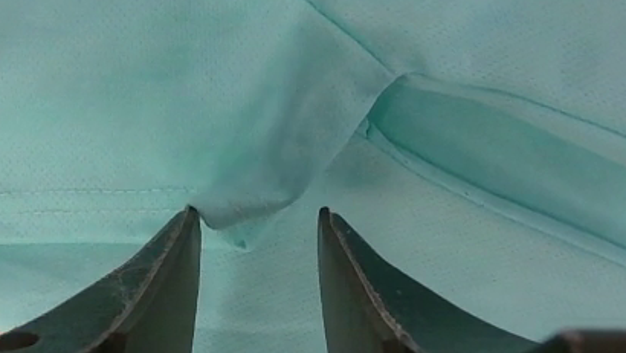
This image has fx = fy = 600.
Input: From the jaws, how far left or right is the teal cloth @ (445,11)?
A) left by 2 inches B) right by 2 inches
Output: B) right by 2 inches
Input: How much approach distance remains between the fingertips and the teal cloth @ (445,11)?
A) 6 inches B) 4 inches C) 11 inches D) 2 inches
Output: D) 2 inches
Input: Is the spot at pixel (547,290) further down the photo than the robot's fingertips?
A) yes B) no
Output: A) yes
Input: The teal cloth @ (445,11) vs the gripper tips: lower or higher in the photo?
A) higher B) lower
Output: A) higher
